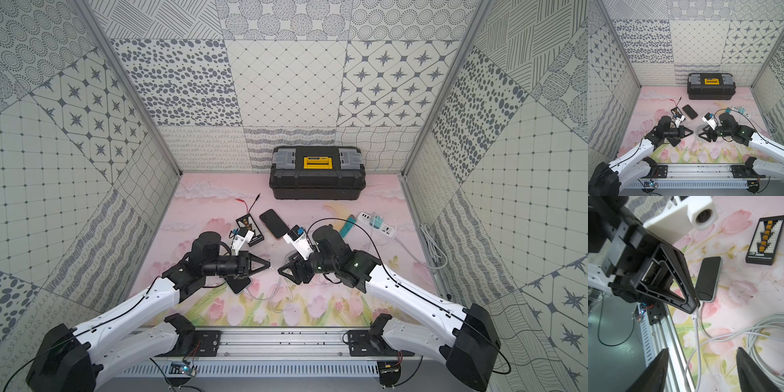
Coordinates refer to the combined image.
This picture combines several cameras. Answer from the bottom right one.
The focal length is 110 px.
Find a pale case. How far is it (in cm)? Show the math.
Position in the image: (708, 279)
Opposite edges: (703, 301), (712, 257)
Size in the image = √((712 − 703)² + (301 − 257)²) = 45 px
Actual size ≈ 15.0 cm
Depth = focal length × actual size ÷ size in the image = 110 × 15.0 ÷ 45 = 36.7 cm
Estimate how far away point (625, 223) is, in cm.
11.1
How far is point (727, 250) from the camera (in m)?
0.372
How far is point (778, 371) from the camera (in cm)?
20.6
